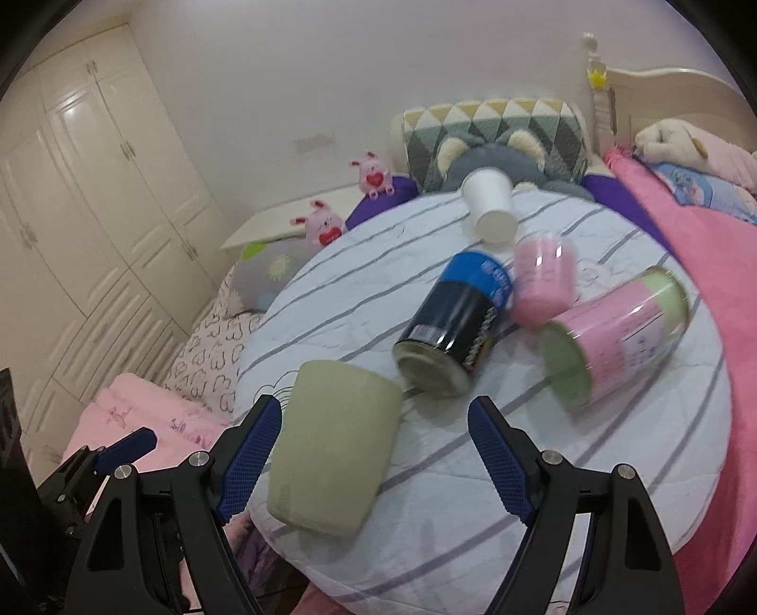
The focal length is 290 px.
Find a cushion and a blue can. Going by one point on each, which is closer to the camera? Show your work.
Cushion: pixel (266, 267), depth ~ 112.8 cm
Blue can: pixel (440, 351), depth ~ 18.1 cm
Depths: 18.1 < 112.8
Answer: blue can
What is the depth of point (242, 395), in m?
0.28
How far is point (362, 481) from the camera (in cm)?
16.2
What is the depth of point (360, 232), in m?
0.44
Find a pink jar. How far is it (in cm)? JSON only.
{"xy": [545, 257], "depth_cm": 20.7}
